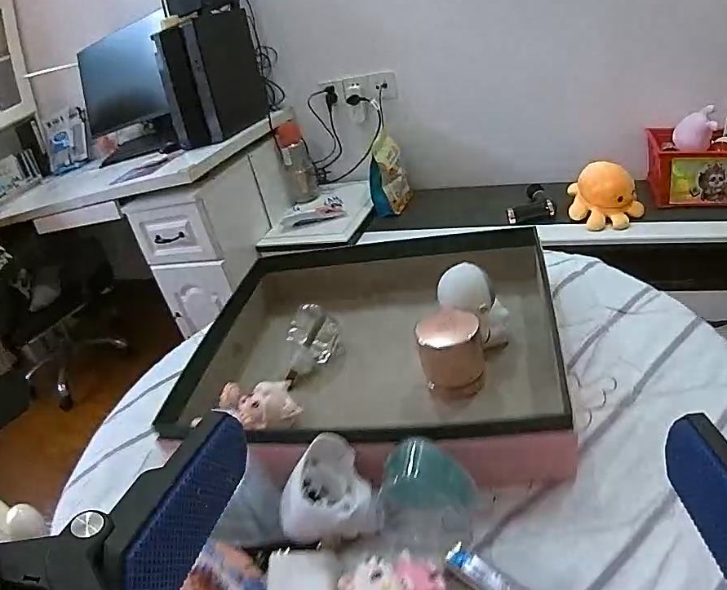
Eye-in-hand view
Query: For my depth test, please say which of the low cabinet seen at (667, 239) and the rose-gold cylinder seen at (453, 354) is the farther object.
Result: The low cabinet.
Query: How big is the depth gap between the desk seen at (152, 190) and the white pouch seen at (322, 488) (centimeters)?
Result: Approximately 96.9 cm.
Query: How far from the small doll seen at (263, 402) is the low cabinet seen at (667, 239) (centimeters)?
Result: Approximately 102.6 cm.
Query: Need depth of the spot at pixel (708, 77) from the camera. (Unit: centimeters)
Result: Approximately 106.0 cm.
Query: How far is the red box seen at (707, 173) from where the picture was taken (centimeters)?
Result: Approximately 102.6 cm.
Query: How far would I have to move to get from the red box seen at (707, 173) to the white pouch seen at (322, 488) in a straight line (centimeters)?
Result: Approximately 123.1 cm.
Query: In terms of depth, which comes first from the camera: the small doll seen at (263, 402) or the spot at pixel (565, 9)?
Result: The small doll seen at (263, 402).
